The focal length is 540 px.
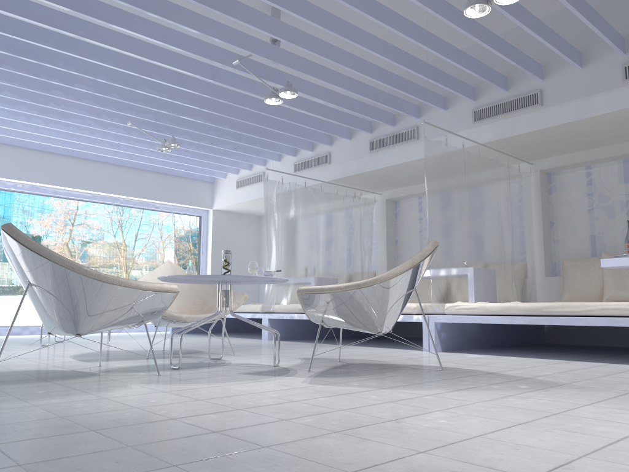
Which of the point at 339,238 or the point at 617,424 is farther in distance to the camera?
the point at 339,238

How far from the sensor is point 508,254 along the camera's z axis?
552 centimetres

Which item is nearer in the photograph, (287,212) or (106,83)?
(106,83)

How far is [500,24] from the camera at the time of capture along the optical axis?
525 cm

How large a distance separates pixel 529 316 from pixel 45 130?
5.88m

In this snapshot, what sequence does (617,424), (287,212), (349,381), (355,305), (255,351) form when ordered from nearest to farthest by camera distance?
(617,424) → (349,381) → (355,305) → (255,351) → (287,212)

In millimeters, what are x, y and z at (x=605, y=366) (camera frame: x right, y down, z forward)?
(1803, 809, 3376)

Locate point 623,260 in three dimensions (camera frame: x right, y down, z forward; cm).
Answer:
(238, 19, 420)

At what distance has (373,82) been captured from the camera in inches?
260

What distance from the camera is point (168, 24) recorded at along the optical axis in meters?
5.28

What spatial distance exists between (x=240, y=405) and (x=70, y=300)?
116 cm

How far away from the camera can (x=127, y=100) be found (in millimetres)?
5603

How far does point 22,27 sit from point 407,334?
5.39 meters

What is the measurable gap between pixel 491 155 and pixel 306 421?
15.9ft

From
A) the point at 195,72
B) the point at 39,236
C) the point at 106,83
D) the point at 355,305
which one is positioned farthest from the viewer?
the point at 39,236

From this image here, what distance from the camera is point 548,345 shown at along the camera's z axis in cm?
550

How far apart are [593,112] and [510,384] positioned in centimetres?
314

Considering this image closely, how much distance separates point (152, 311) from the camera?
2.84m

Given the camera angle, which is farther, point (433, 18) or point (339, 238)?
point (339, 238)

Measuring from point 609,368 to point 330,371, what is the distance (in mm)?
1694

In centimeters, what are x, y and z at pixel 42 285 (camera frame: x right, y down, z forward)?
(-133, 24, 265)

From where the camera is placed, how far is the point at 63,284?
2588 millimetres

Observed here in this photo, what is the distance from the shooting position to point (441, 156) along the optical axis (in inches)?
192
